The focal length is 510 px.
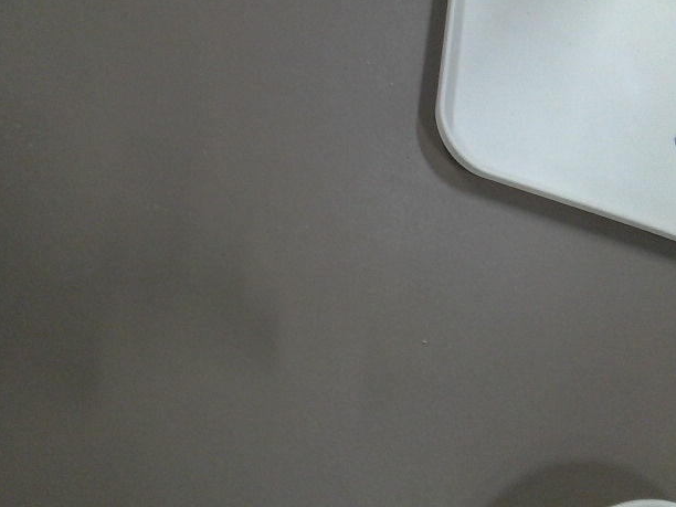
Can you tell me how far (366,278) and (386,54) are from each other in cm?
13.3

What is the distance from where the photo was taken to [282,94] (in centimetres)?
27.0

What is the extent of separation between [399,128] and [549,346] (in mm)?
149

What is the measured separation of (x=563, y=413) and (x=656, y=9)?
31.5cm

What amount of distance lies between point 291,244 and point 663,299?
244 millimetres

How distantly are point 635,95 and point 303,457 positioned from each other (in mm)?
327

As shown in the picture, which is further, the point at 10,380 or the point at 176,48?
the point at 176,48

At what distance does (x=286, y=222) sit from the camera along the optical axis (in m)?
0.256

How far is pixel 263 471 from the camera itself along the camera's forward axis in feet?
0.744

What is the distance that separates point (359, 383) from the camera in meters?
0.250

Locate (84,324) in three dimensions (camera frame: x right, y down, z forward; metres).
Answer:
(-0.107, 0.030, 0.216)

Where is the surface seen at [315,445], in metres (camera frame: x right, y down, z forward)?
(-0.010, 0.089, 0.237)

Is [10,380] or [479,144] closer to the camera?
[10,380]

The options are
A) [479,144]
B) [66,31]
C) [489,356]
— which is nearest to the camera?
[66,31]

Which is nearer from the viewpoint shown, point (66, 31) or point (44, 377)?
point (44, 377)

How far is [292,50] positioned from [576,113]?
0.189 m

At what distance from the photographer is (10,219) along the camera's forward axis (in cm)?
21.5

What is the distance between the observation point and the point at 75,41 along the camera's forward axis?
0.240 meters

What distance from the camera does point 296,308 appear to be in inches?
9.76

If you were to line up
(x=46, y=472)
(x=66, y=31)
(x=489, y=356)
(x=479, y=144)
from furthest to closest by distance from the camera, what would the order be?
(x=479, y=144)
(x=489, y=356)
(x=66, y=31)
(x=46, y=472)

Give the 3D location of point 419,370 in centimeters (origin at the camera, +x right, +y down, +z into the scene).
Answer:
(4.1, 6.0, 26.2)

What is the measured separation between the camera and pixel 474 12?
1.064ft

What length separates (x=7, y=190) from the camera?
217mm
